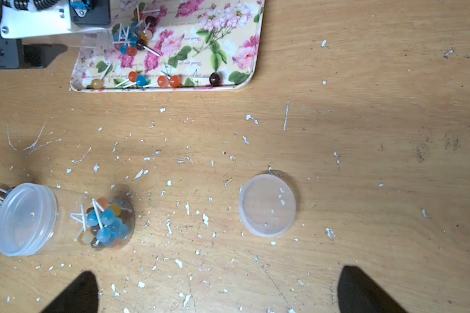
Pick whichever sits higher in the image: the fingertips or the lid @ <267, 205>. The lid @ <267, 205>.
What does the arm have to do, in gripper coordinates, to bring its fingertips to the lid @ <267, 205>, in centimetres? 5.0 to the right / 9.4 down / 14.5 forward
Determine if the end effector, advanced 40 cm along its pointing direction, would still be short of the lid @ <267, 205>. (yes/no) No.
